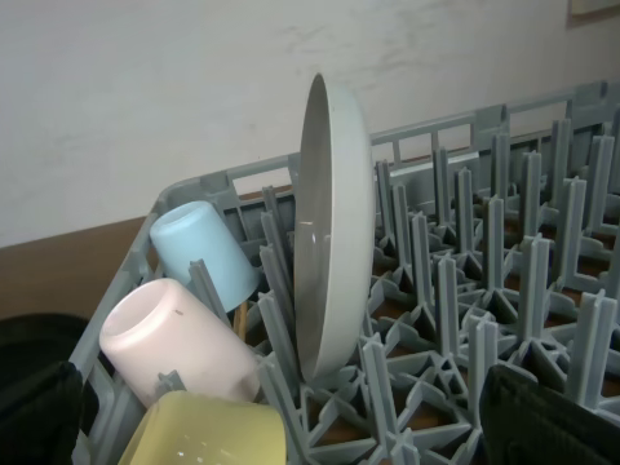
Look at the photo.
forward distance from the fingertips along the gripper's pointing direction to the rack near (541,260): 145 mm
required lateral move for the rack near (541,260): Right
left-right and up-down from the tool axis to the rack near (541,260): 154 mm to the right / 46 mm down
